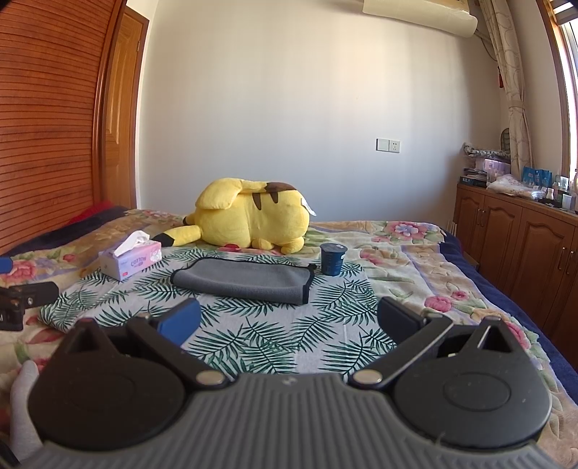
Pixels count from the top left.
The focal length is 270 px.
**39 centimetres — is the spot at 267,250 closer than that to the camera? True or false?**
false

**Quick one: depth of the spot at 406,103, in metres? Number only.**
1.542

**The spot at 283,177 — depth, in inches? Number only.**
70.0

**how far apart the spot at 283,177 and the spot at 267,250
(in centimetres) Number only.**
105.7

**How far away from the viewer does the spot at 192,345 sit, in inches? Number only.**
13.9

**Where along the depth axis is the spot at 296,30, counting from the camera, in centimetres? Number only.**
145.6

